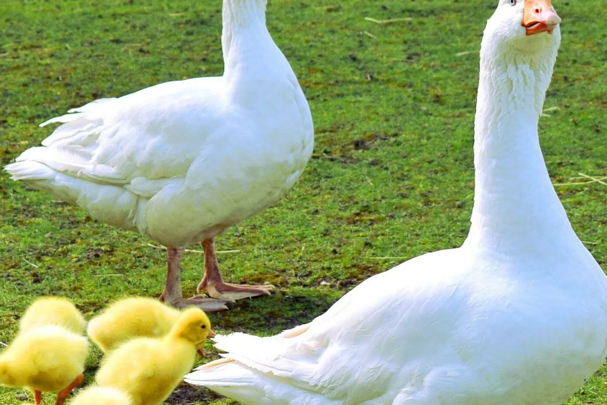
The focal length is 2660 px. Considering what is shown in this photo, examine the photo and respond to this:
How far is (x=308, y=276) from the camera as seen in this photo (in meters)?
12.2

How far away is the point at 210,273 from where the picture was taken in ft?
39.2

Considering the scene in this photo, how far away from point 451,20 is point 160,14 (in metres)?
2.12

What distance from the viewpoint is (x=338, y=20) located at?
18.8 meters

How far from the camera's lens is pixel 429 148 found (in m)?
14.7

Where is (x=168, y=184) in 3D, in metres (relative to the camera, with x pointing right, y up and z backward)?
(-0.57, 0.08, -11.31)

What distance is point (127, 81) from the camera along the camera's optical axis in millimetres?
16583

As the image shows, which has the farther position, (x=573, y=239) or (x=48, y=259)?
(x=48, y=259)

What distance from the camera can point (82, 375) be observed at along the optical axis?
33.7ft

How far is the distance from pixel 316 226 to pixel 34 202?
5.37 feet

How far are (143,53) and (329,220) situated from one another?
15.4ft

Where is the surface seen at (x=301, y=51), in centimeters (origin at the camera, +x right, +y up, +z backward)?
(-2, 100, -1765)

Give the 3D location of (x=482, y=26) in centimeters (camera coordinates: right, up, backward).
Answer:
(125, 122, -1850)

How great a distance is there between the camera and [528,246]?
7.28 metres

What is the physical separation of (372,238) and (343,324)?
200 inches

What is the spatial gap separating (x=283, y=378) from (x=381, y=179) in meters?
6.36

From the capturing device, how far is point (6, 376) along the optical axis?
947 cm

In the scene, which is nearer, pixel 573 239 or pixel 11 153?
pixel 573 239

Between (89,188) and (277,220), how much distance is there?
1.89 metres

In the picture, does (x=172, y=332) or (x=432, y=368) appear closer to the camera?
(x=432, y=368)

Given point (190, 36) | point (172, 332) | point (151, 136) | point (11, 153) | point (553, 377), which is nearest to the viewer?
point (553, 377)

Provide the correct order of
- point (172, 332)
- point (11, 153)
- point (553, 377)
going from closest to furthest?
point (553, 377)
point (172, 332)
point (11, 153)

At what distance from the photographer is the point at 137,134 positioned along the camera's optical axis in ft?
38.1
